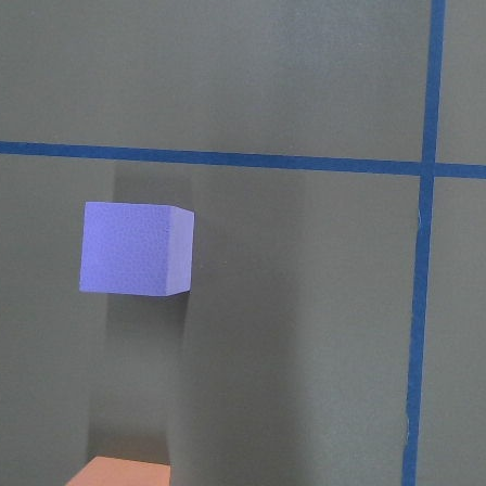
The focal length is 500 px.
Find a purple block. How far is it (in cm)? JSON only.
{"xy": [137, 244], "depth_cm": 33.2}
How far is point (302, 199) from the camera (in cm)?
38.3
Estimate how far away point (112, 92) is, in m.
0.402
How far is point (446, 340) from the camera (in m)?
0.368
